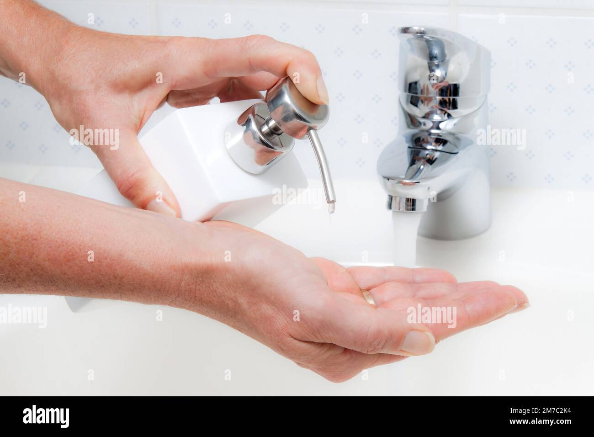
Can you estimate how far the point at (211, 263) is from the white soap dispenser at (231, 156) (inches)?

Just about 2.4 inches.

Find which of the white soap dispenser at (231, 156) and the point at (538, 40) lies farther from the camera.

the point at (538, 40)

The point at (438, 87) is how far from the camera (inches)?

About 19.1 inches from the camera.

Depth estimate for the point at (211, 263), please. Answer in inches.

Approximately 17.6 inches.

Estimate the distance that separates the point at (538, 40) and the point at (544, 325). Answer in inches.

~7.7 inches

